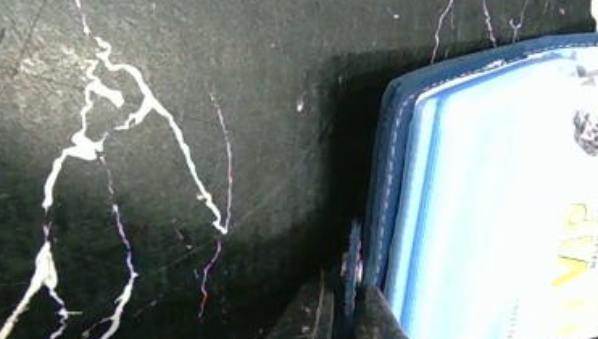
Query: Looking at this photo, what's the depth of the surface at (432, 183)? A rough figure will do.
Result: Estimated at 14 centimeters.
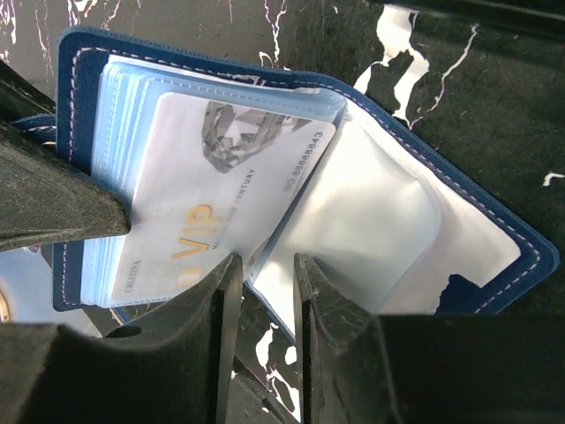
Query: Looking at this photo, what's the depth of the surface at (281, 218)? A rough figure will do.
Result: Estimated at 14 centimeters.
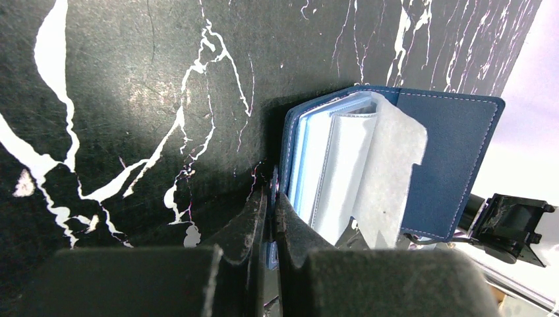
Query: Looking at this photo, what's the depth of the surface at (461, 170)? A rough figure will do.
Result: Estimated at 19 centimeters.
